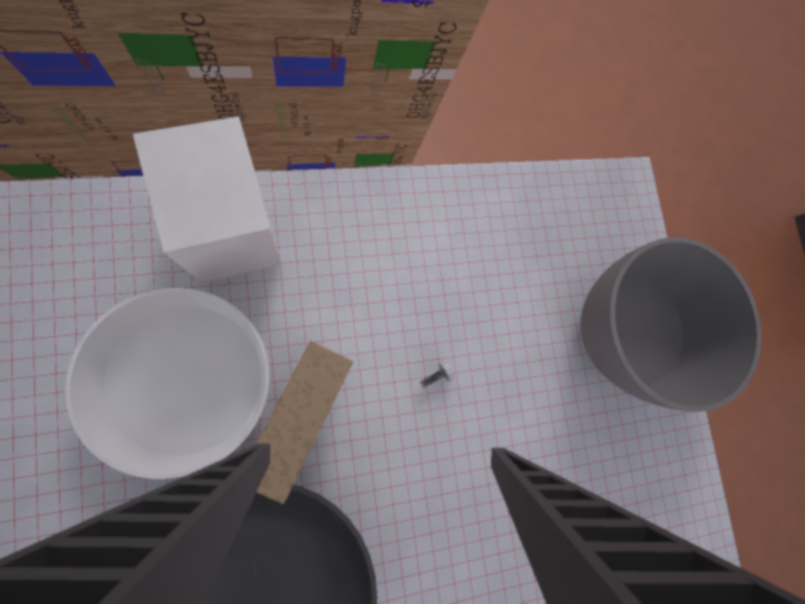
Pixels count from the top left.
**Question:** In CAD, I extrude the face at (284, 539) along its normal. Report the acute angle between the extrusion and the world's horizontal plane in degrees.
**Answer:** 90

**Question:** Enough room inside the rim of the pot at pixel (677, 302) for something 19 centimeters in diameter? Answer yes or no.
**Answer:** No.

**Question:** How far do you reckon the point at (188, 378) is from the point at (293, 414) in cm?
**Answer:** 11

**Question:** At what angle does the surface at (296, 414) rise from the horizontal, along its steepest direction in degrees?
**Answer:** 0

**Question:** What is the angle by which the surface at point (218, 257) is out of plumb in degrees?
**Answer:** 0

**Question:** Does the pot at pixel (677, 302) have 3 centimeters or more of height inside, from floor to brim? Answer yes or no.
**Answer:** Yes.

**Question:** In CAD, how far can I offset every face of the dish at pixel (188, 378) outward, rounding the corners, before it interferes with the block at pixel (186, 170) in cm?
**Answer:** 1

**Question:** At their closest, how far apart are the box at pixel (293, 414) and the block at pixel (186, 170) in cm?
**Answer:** 6

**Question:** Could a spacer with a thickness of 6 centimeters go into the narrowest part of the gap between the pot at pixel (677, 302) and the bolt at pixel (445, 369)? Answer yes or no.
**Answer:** Yes.

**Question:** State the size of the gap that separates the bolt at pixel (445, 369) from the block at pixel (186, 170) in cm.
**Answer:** 12

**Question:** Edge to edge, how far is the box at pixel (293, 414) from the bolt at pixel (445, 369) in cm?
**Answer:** 5

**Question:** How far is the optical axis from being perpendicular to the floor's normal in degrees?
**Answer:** 75

